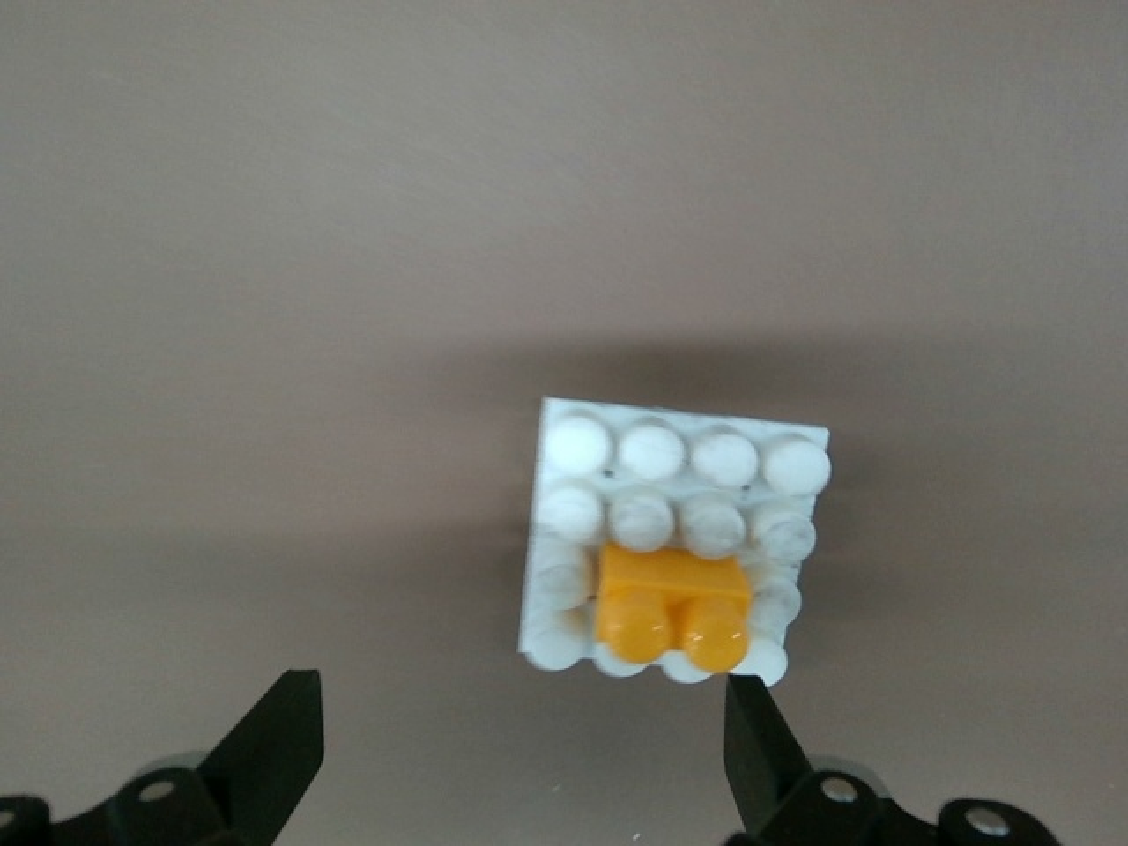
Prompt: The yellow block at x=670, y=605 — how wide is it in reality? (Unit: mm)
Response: 62

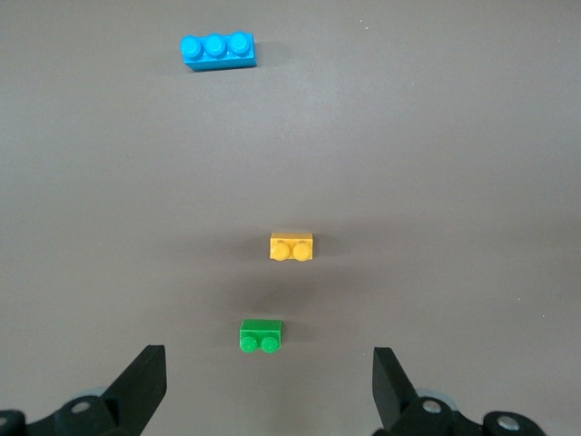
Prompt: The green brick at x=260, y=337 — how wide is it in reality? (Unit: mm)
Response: 62

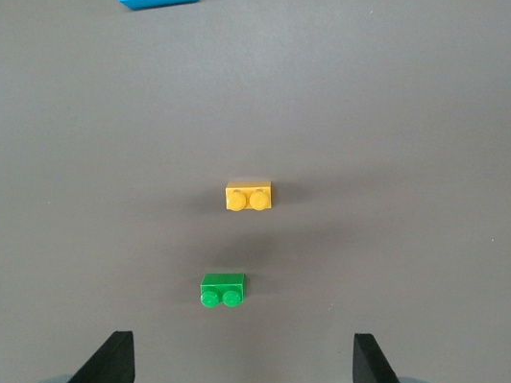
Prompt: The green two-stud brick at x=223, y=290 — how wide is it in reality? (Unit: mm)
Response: 65

